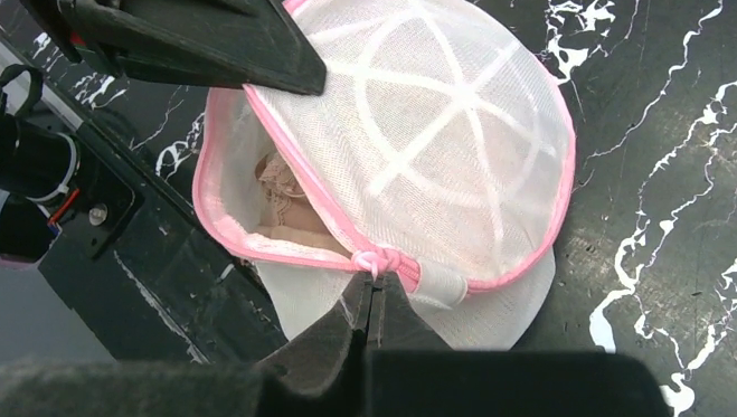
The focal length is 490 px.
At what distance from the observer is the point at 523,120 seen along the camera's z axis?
21.0 centimetres

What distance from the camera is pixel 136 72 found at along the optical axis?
195 mm

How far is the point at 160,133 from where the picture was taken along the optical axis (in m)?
0.434

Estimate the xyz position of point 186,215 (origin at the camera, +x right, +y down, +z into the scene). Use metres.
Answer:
(-0.146, 0.006, 0.400)

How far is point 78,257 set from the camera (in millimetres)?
430

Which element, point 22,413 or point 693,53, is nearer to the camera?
point 22,413

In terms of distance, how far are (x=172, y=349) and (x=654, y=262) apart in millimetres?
331

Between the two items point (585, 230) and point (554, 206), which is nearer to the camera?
point (554, 206)

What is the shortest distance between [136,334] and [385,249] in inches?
11.87

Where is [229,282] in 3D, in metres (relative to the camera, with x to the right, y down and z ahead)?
(-0.102, 0.055, 0.365)

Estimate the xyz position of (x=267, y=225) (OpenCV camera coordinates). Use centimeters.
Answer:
(-4.0, 0.7, 20.0)

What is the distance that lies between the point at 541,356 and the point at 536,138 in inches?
7.73

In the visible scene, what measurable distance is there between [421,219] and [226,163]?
79 mm

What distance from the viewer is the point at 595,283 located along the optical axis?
0.266 meters

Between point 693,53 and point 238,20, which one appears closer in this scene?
point 238,20

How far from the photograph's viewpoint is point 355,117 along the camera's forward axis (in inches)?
7.28

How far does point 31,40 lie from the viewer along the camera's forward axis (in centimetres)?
55.0

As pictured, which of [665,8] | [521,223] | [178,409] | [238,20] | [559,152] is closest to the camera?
[178,409]

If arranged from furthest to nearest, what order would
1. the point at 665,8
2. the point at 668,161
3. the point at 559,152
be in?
the point at 665,8, the point at 668,161, the point at 559,152

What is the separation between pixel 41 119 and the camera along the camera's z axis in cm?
49.3

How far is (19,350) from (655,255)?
1.638 ft

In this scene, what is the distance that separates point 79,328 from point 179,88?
218 millimetres

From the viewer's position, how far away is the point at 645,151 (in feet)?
0.901
